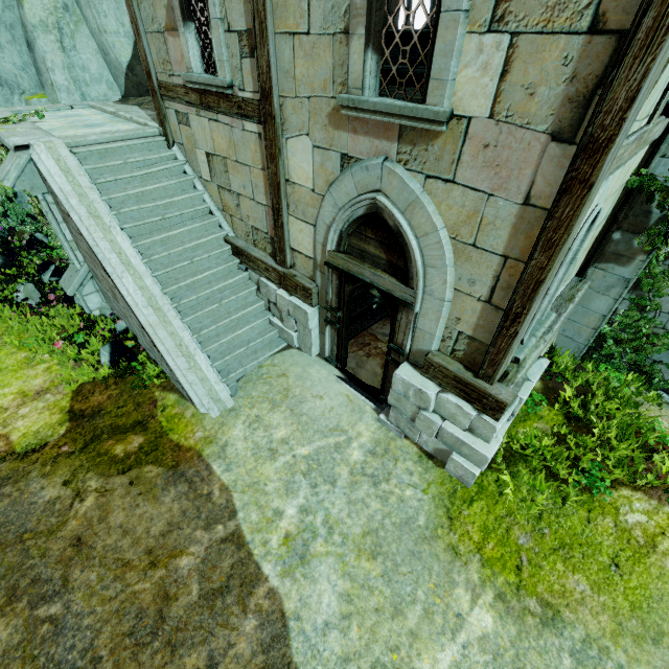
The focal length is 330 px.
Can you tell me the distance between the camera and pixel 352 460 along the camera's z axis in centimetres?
572

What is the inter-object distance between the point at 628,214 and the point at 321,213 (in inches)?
208

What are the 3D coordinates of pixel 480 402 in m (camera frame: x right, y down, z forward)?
(2.00, 0.94, 4.59)

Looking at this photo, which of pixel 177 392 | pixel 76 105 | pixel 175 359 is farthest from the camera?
pixel 76 105

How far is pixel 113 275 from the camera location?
249 inches

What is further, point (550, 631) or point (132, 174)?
point (132, 174)

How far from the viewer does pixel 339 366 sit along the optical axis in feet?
23.1

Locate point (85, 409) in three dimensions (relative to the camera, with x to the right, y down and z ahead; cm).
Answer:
(-477, 143, 640)

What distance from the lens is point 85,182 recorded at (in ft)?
21.1

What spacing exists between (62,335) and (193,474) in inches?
207

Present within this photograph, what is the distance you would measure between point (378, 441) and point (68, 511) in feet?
16.2

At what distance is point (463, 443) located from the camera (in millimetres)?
4852

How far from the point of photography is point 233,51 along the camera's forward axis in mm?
5066

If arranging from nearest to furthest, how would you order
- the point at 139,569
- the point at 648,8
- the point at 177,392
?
the point at 648,8
the point at 139,569
the point at 177,392

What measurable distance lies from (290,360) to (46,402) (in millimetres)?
4756

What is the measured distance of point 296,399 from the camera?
6.62 meters

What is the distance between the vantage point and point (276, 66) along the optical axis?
4.62 m

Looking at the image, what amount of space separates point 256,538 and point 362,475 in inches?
72.4

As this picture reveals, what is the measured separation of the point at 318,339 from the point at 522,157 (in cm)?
477

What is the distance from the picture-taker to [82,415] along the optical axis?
630cm

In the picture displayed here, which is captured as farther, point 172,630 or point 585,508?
point 585,508

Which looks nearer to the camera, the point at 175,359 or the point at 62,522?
the point at 62,522

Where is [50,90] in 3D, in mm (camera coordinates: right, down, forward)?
(-8723, -7502, 10281)
